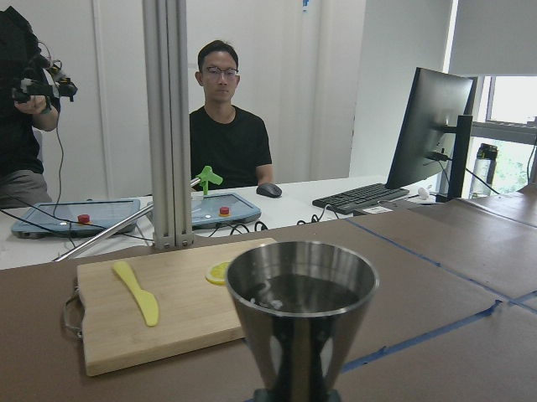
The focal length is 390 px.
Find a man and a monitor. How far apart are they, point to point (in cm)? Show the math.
Man: at (228, 136), depth ≈ 179.3 cm
Monitor: at (437, 121), depth ≈ 114.1 cm
Offset across the image ≈ 68.2 cm
Depth offset = 179.3 - 114.1 = 65.2 cm
Total distance = √(offset across the image² + depth offset²) = √(68.2² + 65.2²) = 94.4 cm
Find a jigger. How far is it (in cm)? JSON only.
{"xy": [303, 293], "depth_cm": 15.1}
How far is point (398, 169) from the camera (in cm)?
104.0
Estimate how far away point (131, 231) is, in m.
1.027
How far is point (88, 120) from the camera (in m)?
2.307
